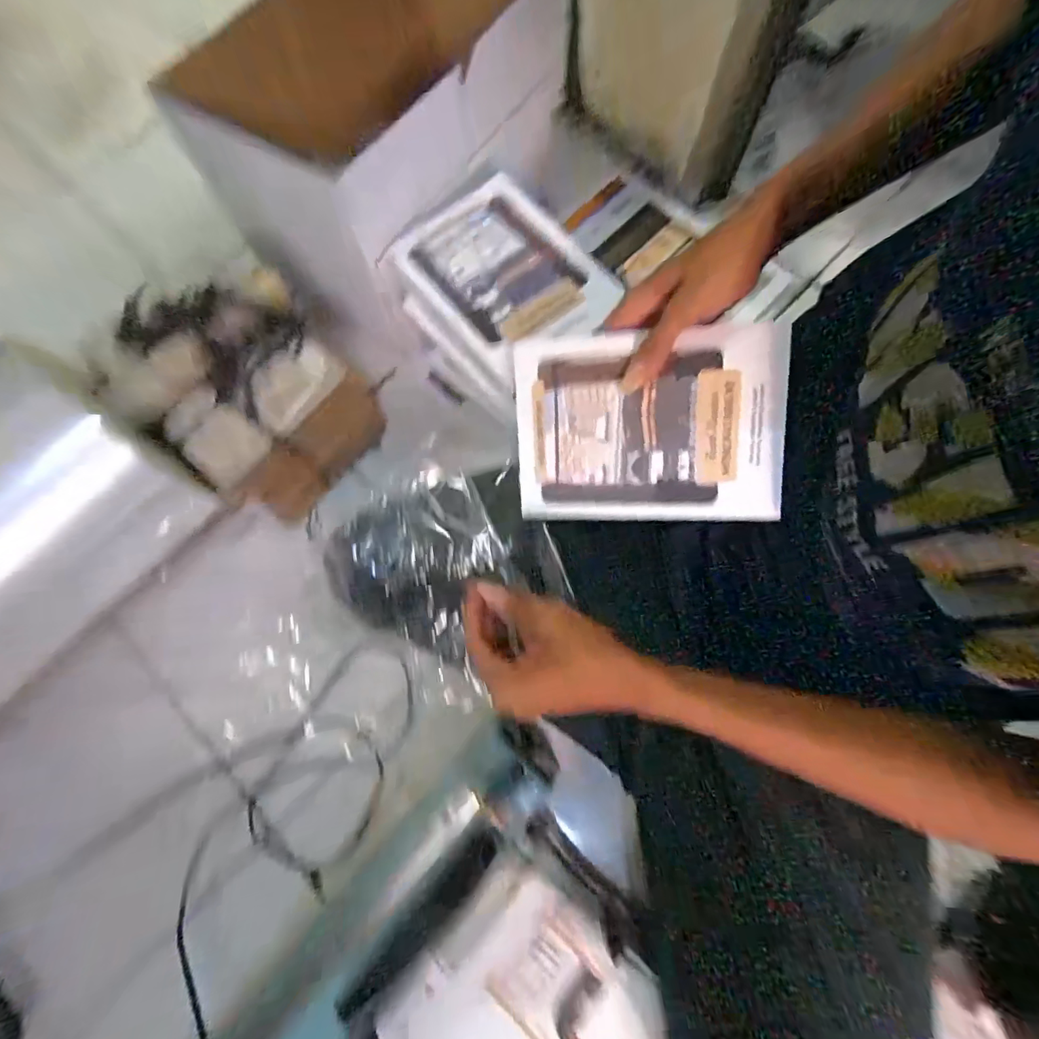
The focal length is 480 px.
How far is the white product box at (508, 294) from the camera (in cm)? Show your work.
Opposite edges: (463, 193), (594, 332)
True size: about 17.6 cm
Apparent size = sqrt((594 - 463)^2 + (332 - 193)^2) = 191 px
Distance from the camera = focal length * true size / apparent size = 480 * 17.6 / 191 = 44.2 cm
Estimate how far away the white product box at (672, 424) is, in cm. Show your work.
Opposite edges: (517, 420), (785, 420)
True size: about 20.8 cm
Apparent size = 785 - 517 = 268 px
Distance from the camera = focal length * true size / apparent size = 480 * 20.8 / 268 = 37.3 cm
